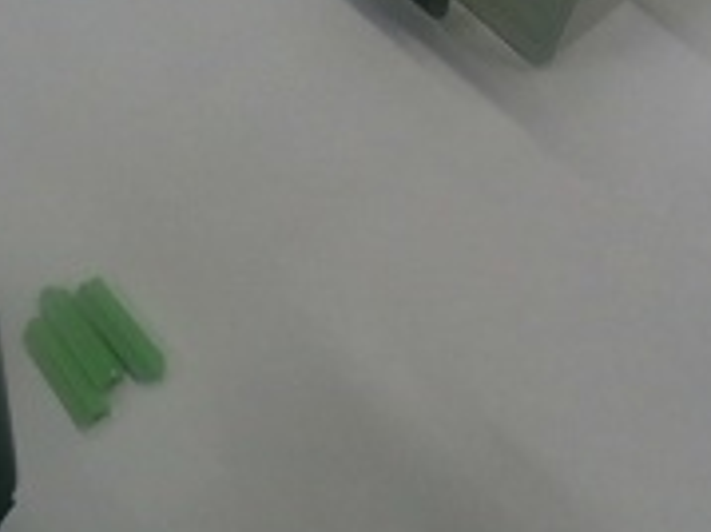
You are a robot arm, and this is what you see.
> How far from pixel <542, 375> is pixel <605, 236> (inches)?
1.4 in
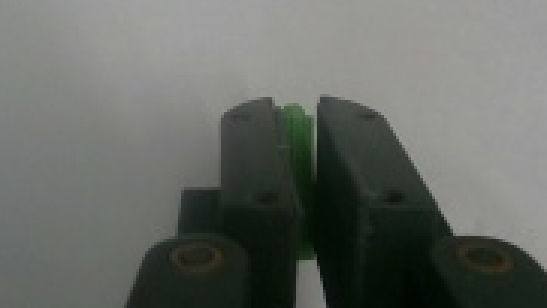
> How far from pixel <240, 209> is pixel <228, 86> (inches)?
2.6 in
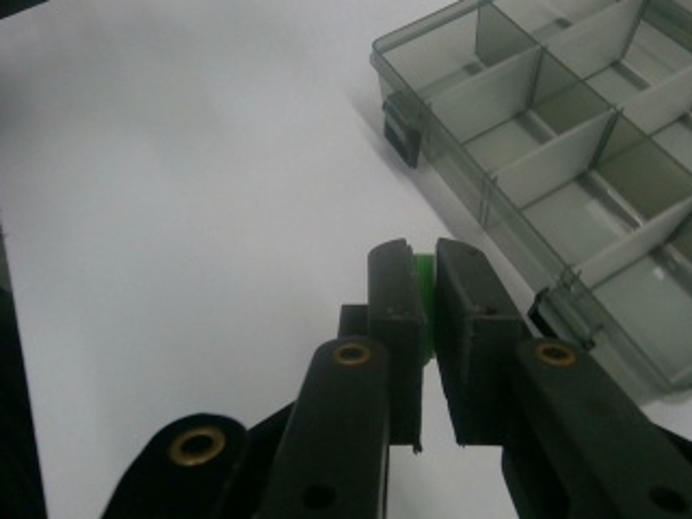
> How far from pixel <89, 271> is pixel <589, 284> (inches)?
9.3 in
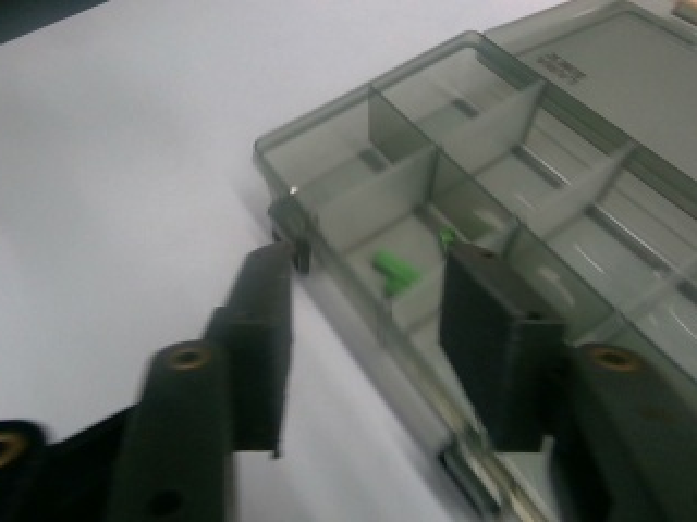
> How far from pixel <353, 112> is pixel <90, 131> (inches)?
6.5 in
